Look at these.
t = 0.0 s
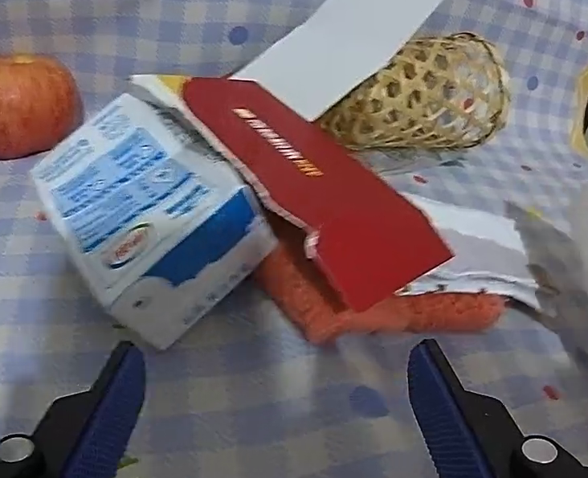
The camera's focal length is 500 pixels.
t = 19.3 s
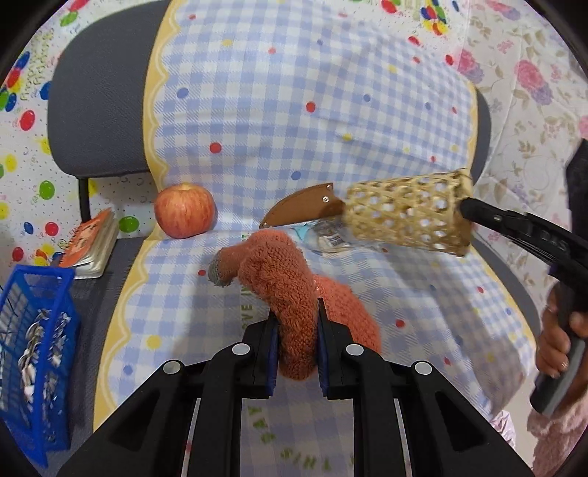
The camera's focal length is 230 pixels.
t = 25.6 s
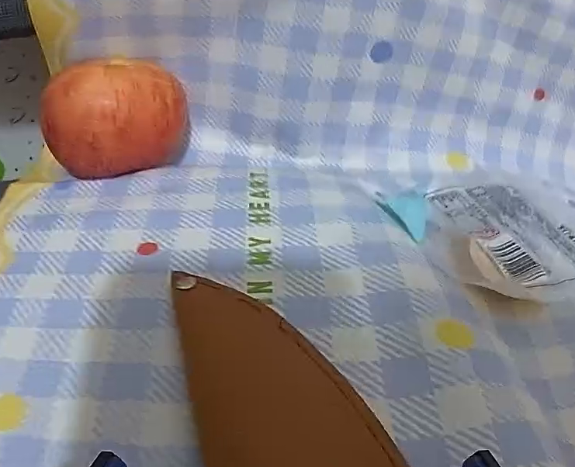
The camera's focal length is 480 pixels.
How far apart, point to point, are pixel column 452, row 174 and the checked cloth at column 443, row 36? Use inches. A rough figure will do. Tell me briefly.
Roughly 4 in in a straight line.
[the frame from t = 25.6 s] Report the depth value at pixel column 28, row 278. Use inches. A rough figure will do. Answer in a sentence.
Pixel column 28, row 278 sits about 7 in away.
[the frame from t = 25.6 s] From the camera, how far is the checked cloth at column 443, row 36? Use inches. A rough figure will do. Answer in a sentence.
That's 11 in.
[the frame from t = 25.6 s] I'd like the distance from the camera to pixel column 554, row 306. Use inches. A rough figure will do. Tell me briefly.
About 7 in.
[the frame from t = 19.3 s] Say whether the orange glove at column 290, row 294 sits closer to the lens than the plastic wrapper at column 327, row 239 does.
yes
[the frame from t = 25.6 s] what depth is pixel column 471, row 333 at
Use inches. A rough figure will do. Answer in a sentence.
Pixel column 471, row 333 sits about 6 in away.
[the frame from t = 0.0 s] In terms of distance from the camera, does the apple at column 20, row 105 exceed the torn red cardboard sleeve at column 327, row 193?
yes
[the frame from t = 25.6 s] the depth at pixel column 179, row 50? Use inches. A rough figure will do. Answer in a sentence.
Pixel column 179, row 50 sits about 10 in away.
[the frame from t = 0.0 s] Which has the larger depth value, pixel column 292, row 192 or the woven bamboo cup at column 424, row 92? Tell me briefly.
Probably the woven bamboo cup at column 424, row 92.
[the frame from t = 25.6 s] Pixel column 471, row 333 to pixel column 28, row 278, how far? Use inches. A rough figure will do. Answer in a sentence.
I get 7 in.
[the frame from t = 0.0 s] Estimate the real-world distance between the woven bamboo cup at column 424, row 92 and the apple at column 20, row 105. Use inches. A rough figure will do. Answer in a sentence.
They're about 10 in apart.
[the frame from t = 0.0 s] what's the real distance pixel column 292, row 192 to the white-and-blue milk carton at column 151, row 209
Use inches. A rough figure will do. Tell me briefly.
Around 2 in, point to point.
